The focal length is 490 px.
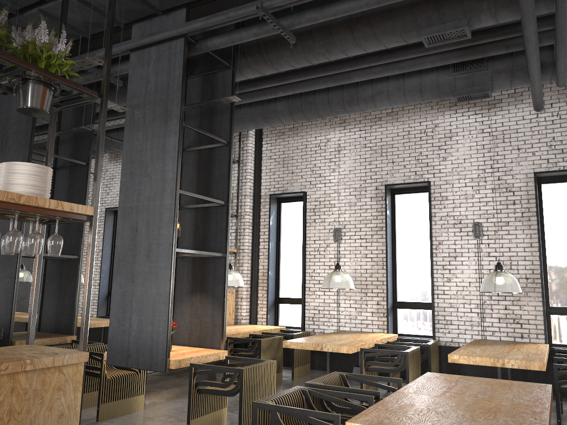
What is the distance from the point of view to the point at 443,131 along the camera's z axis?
28.1 ft

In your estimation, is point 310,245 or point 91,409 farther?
point 310,245

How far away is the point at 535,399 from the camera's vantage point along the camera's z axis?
11.3ft

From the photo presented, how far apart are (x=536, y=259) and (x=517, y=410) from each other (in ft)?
16.6

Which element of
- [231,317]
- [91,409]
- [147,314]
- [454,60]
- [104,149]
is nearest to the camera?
[147,314]

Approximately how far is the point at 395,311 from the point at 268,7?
19.3 feet

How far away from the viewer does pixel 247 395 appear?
4.69 metres

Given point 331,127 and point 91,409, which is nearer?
point 91,409

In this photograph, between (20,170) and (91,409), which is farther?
(91,409)

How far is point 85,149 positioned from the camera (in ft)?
24.6

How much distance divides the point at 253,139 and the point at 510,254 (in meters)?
5.37

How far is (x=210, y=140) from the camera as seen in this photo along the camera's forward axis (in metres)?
6.33

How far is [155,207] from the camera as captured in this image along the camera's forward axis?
5.26m

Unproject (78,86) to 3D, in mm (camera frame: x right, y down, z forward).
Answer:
(-1457, -827, 3487)

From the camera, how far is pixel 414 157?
874 centimetres

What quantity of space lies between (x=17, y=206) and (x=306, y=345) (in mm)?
4479

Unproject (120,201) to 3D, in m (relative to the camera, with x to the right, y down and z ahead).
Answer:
(-1.83, -0.01, 5.54)

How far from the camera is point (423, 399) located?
3.36 metres

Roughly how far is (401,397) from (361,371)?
311cm

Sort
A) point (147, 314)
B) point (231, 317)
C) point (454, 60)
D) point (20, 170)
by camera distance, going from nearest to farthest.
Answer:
1. point (20, 170)
2. point (147, 314)
3. point (454, 60)
4. point (231, 317)

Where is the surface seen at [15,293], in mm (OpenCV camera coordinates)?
(-3400, 1158, 6235)

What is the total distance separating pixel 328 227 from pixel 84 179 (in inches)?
173

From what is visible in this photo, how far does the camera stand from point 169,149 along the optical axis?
17.4 ft
